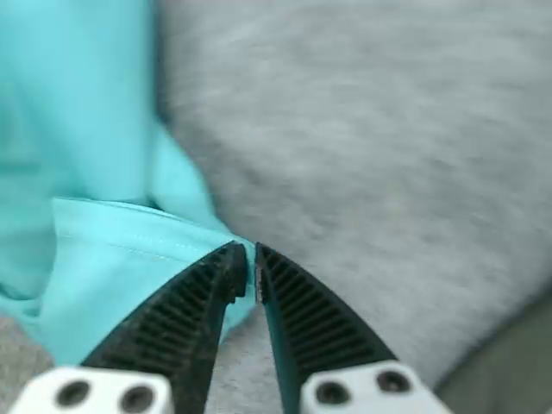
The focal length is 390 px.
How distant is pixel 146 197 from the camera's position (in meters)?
0.17

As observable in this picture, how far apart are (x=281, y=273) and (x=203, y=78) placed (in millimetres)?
97

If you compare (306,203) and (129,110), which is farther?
(306,203)

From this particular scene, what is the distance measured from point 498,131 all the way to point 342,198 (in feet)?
0.24

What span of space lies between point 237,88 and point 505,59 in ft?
0.38

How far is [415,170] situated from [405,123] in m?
0.02

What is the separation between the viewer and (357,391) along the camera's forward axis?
2.89 inches

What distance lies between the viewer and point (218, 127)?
0.582 ft

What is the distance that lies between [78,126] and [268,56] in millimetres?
82

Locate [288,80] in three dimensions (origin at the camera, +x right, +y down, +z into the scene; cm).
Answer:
(0.8, -5.3, 17.0)

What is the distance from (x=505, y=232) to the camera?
0.635 feet

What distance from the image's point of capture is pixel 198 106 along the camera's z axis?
174mm

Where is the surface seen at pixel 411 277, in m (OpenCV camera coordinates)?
(0.073, 0.038, 0.203)

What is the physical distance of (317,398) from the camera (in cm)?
7.4

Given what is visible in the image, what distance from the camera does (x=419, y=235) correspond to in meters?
0.20

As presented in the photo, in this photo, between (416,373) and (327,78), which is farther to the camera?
(416,373)

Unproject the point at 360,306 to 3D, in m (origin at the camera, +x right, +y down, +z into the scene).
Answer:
(0.047, 0.055, 0.209)

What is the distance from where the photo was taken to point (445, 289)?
0.672 feet

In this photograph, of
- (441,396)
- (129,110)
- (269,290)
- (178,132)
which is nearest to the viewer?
(269,290)

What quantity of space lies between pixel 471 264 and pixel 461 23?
0.375 ft

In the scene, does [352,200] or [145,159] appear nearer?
[145,159]

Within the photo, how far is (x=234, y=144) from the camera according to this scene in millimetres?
180

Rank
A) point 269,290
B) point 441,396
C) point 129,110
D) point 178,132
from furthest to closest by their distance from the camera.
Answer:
point 441,396 > point 178,132 > point 129,110 > point 269,290
